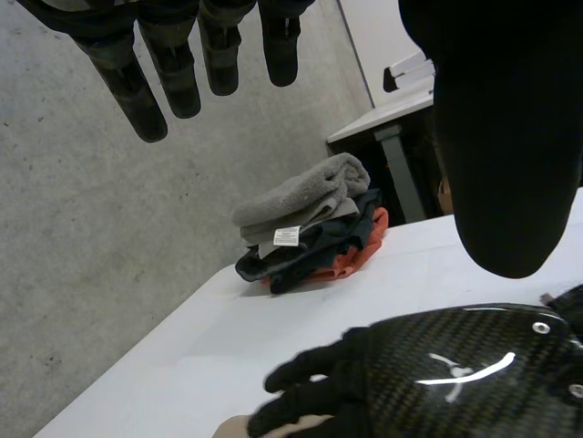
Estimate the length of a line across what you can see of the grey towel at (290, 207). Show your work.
Real span ≈ 24.7 cm
Edge pixels: (240, 234), (364, 169)
Span in pixels = √((364 - 240)² + (234 - 169)²) = 140 px
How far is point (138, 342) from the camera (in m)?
0.694
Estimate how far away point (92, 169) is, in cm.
69.4
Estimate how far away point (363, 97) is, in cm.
250.1
